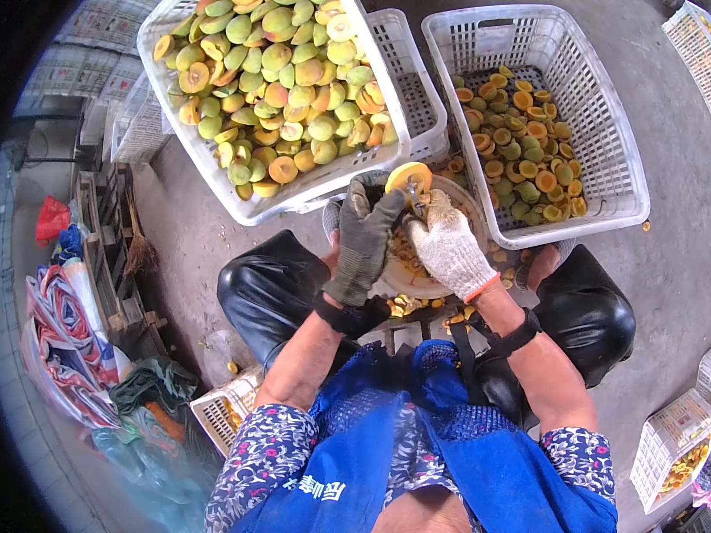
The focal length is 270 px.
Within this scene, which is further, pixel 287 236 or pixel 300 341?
pixel 287 236

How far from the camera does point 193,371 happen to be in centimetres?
122.2

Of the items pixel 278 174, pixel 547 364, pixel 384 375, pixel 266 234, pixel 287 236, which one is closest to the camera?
pixel 547 364

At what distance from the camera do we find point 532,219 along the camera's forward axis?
56.4 centimetres

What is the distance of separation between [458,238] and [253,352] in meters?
0.355

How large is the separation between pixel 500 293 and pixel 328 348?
0.704 feet

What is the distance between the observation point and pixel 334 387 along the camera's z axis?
0.389 metres

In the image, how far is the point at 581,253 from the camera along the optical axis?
40.4cm

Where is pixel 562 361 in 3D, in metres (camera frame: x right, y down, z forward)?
(0.220, 0.104, 0.220)

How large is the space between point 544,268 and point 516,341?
15.38 inches

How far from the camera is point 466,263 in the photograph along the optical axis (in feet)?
0.880

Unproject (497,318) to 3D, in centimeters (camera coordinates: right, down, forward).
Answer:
(14.8, 5.5, 25.7)

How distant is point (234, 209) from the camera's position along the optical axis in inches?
18.93

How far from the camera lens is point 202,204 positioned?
3.349 feet

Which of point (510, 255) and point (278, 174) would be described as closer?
point (278, 174)

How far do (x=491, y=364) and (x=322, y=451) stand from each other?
0.916 ft

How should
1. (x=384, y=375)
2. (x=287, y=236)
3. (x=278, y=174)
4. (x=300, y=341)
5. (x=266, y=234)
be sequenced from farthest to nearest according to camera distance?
(x=266, y=234)
(x=287, y=236)
(x=278, y=174)
(x=384, y=375)
(x=300, y=341)

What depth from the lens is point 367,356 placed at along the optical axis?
40.3 centimetres

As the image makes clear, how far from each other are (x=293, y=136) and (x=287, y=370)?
43.0 cm

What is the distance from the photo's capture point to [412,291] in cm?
56.7

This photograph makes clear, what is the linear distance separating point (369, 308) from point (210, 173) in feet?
1.255

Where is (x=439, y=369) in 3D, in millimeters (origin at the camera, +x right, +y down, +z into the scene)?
(121, 154, 371)

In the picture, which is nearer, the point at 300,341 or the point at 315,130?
the point at 300,341
